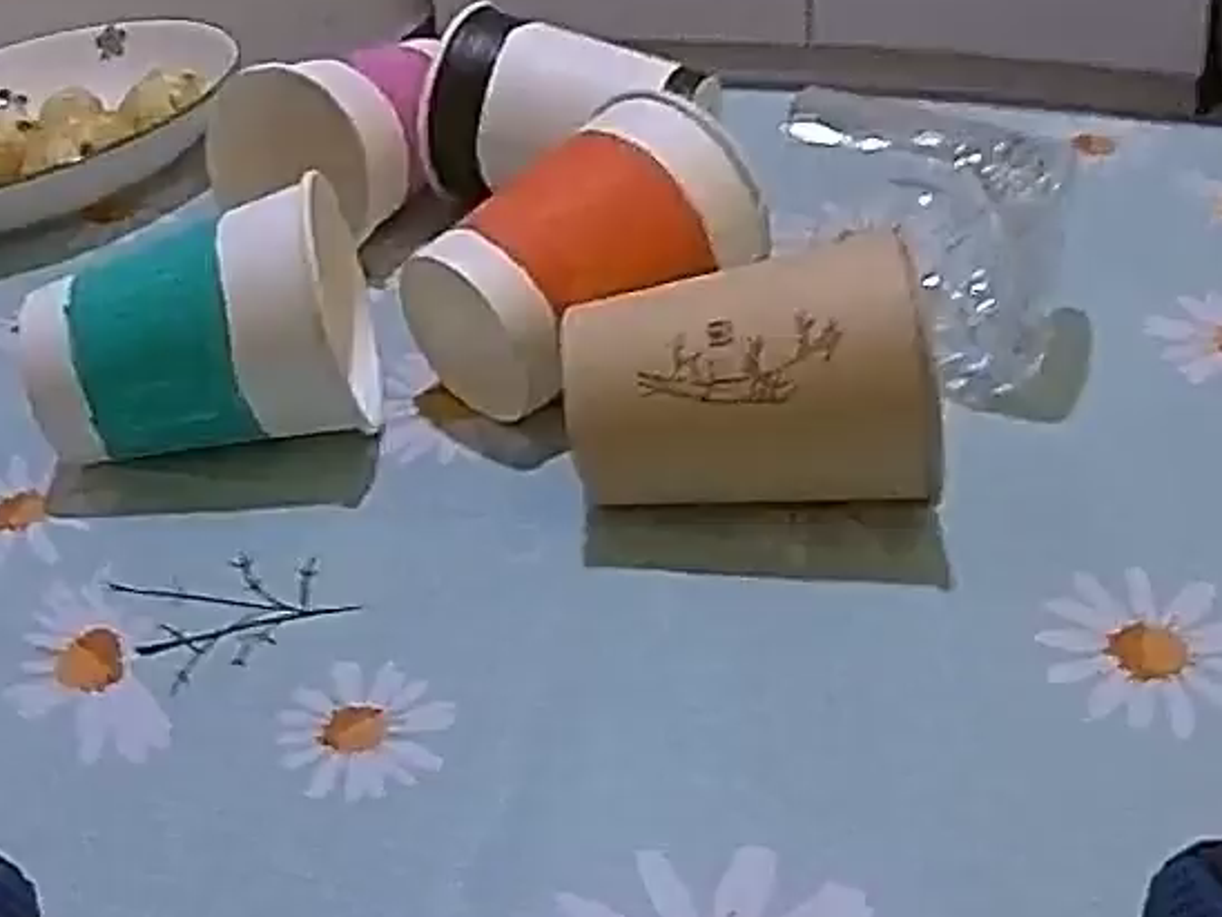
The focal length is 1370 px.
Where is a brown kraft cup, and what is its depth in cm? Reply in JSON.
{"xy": [750, 373], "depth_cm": 31.3}
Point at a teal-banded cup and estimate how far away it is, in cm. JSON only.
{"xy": [210, 329], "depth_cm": 35.1}
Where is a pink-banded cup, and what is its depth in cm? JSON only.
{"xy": [333, 128], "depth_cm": 44.4}
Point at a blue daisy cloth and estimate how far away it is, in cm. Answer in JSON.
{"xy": [823, 703], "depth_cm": 29.5}
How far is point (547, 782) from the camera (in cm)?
28.5
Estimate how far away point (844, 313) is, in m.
0.310
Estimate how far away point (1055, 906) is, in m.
0.245
